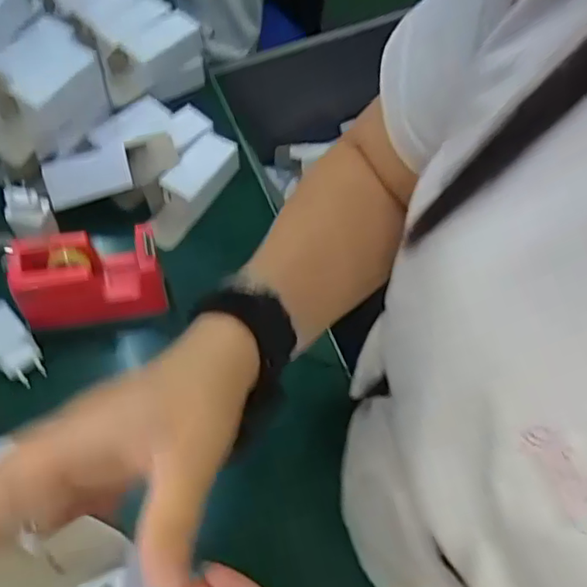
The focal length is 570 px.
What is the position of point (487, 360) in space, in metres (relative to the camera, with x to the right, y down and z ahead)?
(0.072, 0.025, 0.217)

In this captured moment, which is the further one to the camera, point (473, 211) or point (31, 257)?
point (31, 257)

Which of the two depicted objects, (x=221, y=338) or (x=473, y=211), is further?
(x=221, y=338)

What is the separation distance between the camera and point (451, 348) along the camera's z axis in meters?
0.233

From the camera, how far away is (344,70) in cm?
98.9

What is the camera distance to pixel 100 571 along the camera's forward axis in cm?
22.0

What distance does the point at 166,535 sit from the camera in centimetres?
19.7

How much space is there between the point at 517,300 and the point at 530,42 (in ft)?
0.279

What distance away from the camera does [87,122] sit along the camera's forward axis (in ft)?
1.976

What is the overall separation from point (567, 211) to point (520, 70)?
0.175 ft

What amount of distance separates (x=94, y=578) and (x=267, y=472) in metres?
0.256

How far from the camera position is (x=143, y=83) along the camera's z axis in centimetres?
65.1

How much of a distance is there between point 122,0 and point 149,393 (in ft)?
2.091

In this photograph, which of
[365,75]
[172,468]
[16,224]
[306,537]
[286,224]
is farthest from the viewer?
[365,75]

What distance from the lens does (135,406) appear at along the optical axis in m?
0.217

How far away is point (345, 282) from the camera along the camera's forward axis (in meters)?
0.327

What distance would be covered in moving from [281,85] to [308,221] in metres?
0.672

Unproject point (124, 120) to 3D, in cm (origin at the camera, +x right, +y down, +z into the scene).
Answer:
(-18.6, -18.8, 62.5)

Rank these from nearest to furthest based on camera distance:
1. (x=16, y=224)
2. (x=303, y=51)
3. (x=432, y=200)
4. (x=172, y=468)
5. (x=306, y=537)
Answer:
(x=172, y=468) → (x=432, y=200) → (x=306, y=537) → (x=16, y=224) → (x=303, y=51)

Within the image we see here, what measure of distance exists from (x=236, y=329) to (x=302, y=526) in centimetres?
26.6

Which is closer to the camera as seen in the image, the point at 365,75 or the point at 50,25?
the point at 50,25

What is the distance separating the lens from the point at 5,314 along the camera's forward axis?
49.6cm

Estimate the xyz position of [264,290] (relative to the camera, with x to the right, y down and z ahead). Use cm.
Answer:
(-1.4, -0.1, 27.6)
